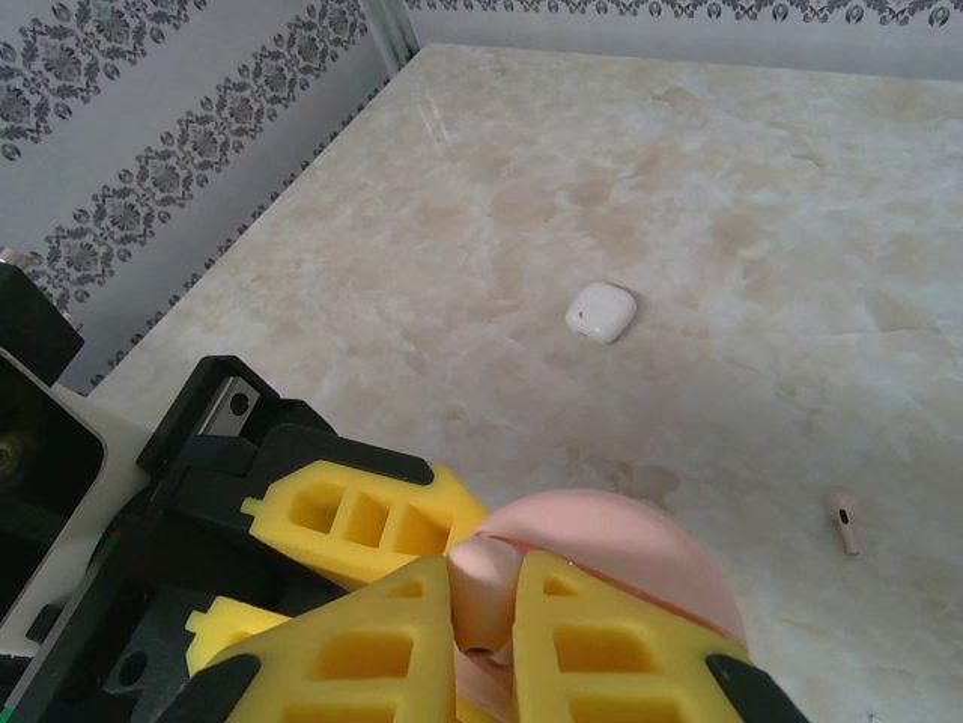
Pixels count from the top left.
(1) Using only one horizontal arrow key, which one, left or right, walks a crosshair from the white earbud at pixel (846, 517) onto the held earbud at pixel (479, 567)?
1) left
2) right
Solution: 1) left
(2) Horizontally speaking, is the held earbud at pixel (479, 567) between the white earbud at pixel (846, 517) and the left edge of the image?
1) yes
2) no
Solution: 1) yes
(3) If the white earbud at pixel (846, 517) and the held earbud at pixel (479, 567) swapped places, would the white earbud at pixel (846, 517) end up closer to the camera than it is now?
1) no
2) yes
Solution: 2) yes
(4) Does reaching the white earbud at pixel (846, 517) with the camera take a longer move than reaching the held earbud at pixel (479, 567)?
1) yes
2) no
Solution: 1) yes
